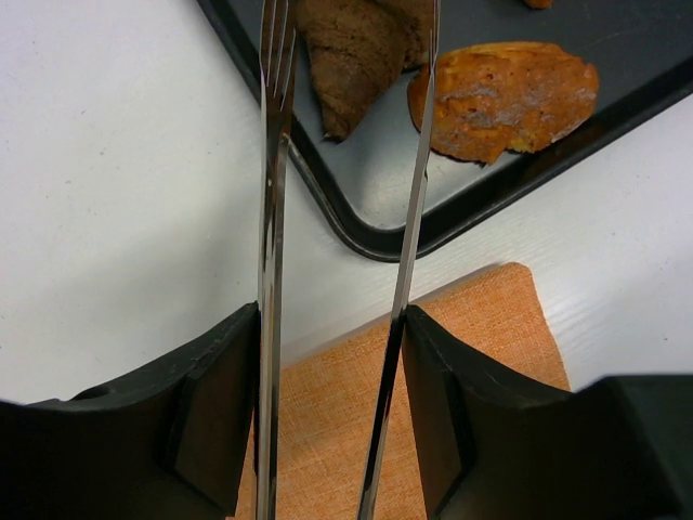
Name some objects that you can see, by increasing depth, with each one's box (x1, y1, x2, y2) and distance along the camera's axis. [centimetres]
- brown croissant: [297, 0, 432, 140], 19.9 cm
- orange cloth: [236, 263, 568, 520], 22.2 cm
- black baking tray: [198, 0, 693, 262], 24.8 cm

